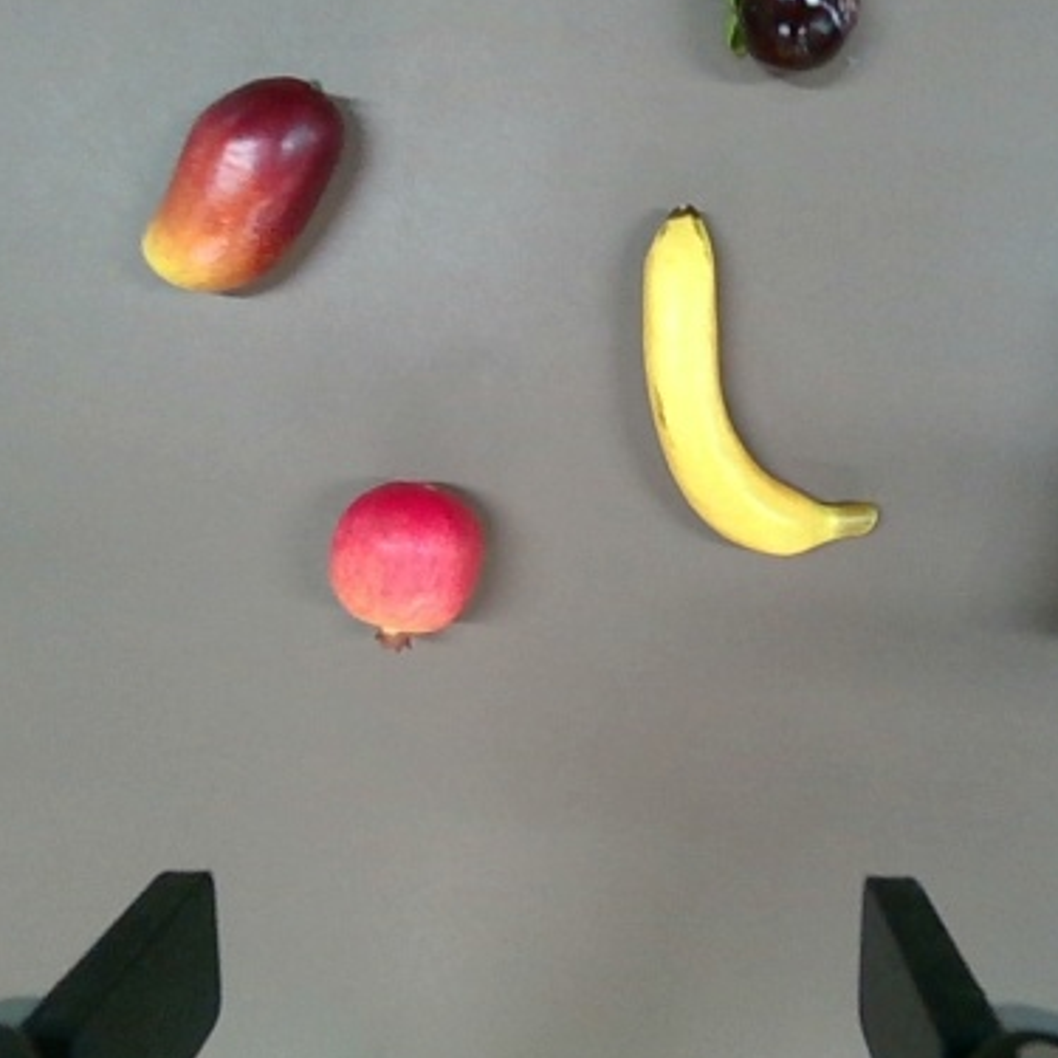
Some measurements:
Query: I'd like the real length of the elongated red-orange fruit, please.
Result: ~112 mm
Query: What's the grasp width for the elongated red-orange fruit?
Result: ~64 mm
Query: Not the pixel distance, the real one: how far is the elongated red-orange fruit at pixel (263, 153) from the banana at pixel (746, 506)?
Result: ~289 mm
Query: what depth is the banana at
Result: ~556 mm
